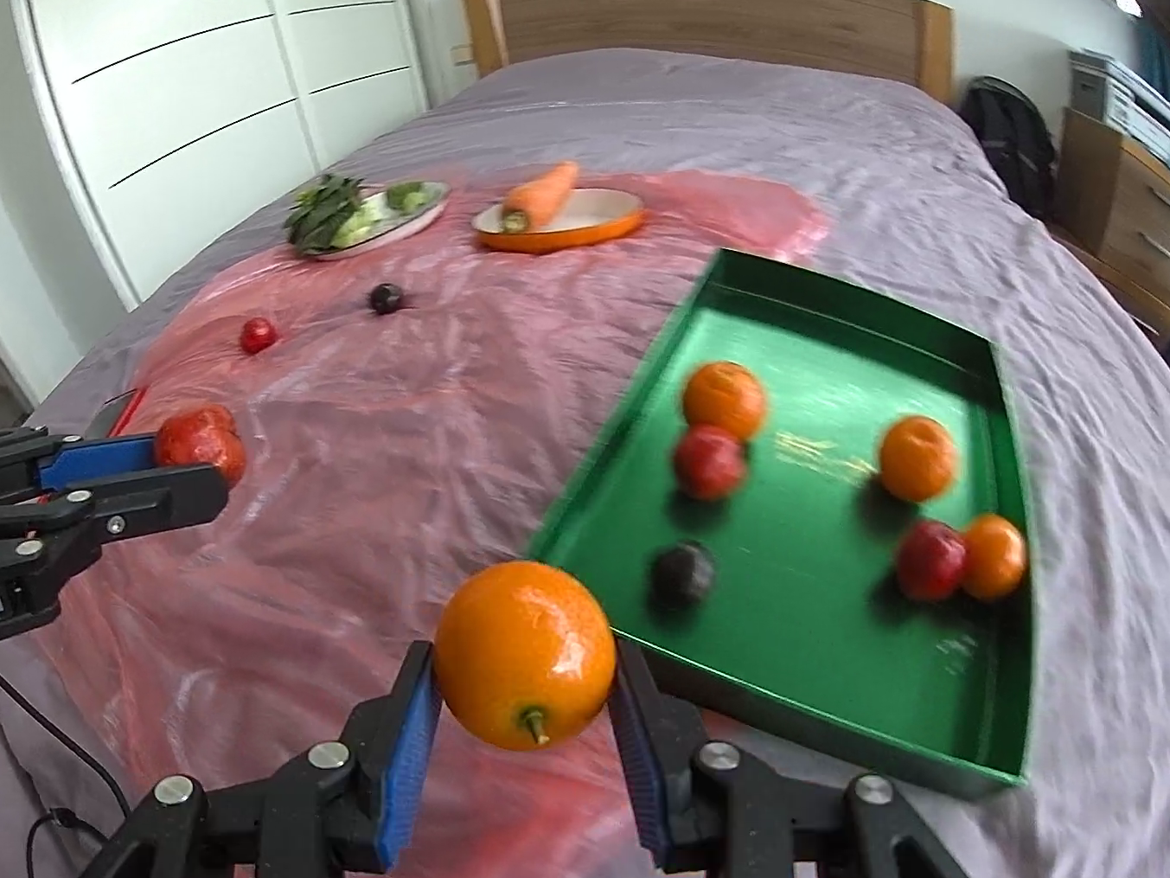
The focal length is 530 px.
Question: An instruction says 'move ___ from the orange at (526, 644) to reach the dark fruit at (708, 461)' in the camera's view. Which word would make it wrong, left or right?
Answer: Left.

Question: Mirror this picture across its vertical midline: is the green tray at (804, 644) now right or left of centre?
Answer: Left.

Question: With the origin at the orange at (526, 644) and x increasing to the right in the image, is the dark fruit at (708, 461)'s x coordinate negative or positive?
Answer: Positive.

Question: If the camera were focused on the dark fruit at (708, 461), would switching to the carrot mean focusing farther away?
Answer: Yes.

